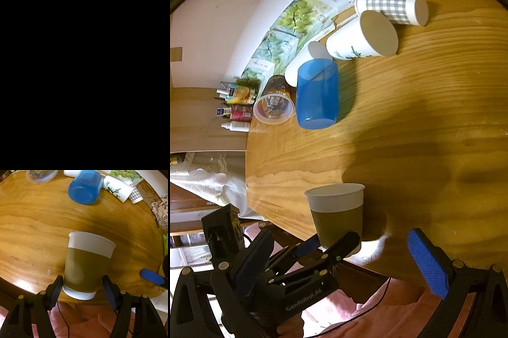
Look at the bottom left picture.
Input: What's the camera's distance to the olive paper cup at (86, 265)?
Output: about 8.7 centimetres
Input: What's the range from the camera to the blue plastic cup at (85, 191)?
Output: about 11.8 centimetres
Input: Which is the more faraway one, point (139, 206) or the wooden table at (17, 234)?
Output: point (139, 206)
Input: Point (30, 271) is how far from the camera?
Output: about 12.1 centimetres
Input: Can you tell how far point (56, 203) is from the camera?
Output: about 14.4 centimetres
